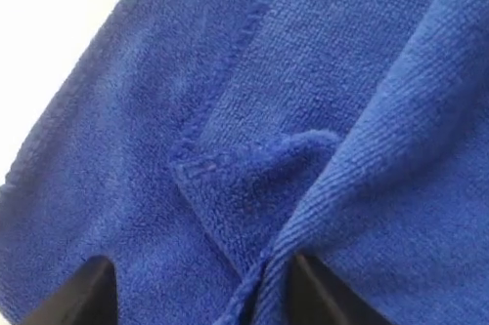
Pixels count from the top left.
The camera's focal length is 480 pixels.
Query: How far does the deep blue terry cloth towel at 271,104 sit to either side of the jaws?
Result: right by 0.9 inches
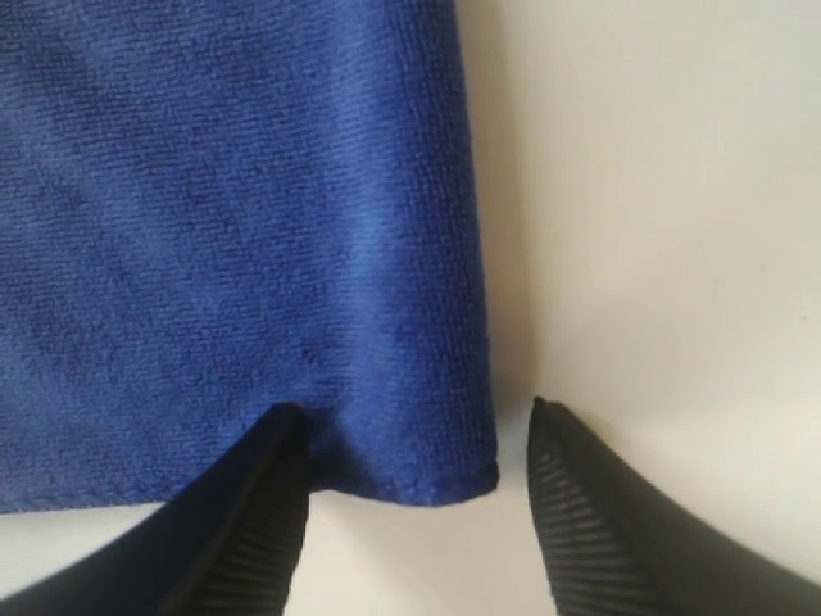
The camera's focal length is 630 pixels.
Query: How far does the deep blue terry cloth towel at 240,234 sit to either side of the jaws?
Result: left by 1.3 inches
